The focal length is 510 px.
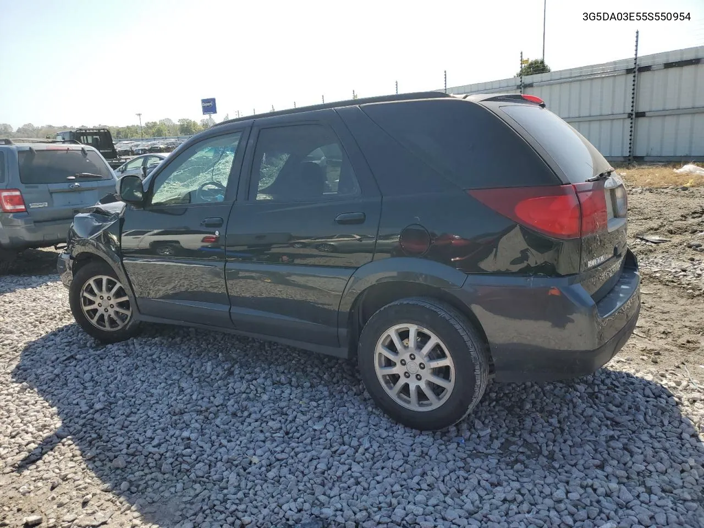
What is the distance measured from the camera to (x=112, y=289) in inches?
185

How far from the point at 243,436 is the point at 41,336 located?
318 centimetres

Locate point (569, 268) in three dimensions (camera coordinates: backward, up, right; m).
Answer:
(-2.60, -0.02, 1.11)

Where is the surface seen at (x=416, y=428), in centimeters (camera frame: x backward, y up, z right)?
(-306, -99, 39)

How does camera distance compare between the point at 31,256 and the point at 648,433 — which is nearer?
the point at 648,433

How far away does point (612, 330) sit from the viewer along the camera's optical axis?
110 inches

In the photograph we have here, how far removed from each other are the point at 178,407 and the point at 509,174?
2661 mm

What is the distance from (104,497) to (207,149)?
253 centimetres

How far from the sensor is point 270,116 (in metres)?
3.74

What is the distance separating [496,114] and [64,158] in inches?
290

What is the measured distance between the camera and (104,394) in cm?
382

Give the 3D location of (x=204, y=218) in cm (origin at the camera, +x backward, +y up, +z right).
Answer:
(-385, 34, -112)

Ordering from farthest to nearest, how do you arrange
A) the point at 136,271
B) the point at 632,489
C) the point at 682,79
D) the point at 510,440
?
the point at 682,79 > the point at 136,271 > the point at 510,440 > the point at 632,489

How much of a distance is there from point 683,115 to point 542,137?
40.9 ft

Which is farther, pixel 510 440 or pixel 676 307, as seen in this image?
pixel 676 307

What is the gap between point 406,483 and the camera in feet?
8.76

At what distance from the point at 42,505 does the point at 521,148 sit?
10.4 ft

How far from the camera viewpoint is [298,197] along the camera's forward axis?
3428mm

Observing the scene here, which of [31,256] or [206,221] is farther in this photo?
[31,256]

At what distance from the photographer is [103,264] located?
4680mm

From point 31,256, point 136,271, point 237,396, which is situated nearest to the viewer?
point 237,396

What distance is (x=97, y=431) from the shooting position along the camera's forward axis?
3.35m

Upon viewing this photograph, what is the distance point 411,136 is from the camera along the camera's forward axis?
9.98ft
